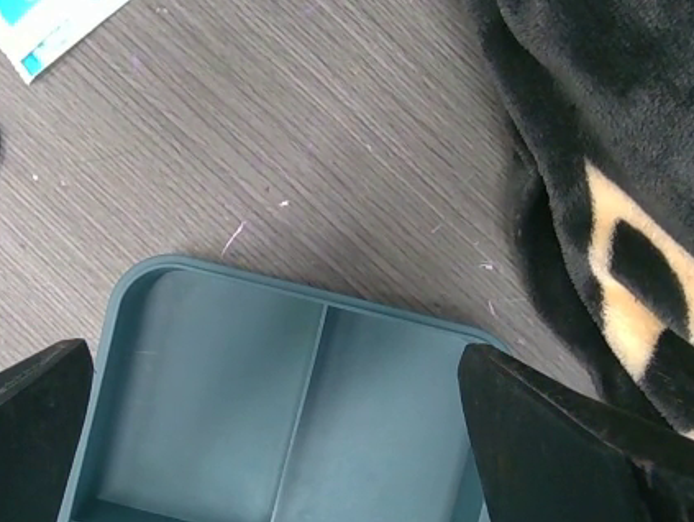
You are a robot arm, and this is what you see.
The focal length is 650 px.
<question>how far between the spot at (x=12, y=338) and the spot at (x=176, y=247)
(Unit: meters)</question>
<answer>about 0.078 meters</answer>
<question>How long would a straight line from the spot at (x=478, y=458) to the spot at (x=209, y=197) be, in meters?</question>
<answer>about 0.162 meters</answer>
<question>checking depth order, the spot at (x=619, y=23) or the spot at (x=176, y=247) nearer the camera?</question>
<answer>the spot at (x=619, y=23)</answer>
<question>Which one is more in the foreground, the spot at (x=471, y=386) or the spot at (x=61, y=22)?</question>
<answer>the spot at (x=471, y=386)</answer>
<question>Is the spot at (x=12, y=338) or the spot at (x=478, y=458) the nearer one?</question>
<answer>the spot at (x=478, y=458)</answer>
